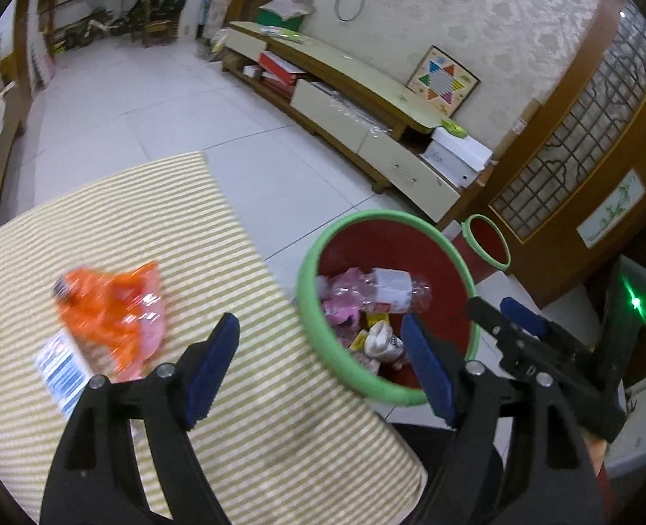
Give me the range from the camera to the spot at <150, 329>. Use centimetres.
18.7 cm.

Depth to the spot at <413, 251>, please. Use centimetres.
38.1 cm.

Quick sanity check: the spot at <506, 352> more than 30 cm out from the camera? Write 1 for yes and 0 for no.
0

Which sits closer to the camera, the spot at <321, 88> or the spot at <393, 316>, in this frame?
The spot at <393, 316>.

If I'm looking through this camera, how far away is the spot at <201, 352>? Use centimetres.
8.3 cm.

